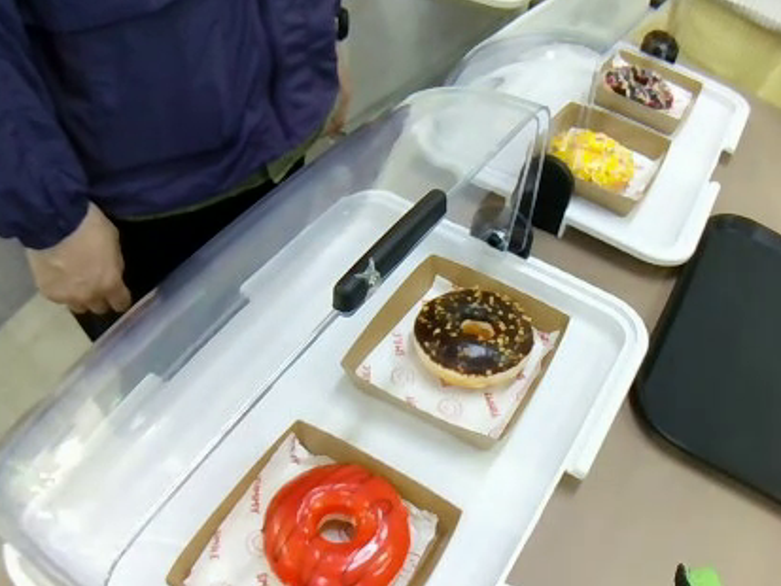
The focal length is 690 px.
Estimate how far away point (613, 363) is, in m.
0.54
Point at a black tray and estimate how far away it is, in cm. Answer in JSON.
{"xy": [770, 377], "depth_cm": 57.4}
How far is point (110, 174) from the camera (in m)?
0.56
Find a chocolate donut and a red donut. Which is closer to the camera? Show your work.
Chocolate donut: pixel (473, 335), depth ≈ 51.9 cm
Red donut: pixel (329, 571), depth ≈ 38.4 cm
Comparison: 38.4 < 51.9
Closer: red donut
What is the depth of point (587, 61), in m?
0.85
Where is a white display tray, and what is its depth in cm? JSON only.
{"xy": [662, 231], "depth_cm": 66.2}
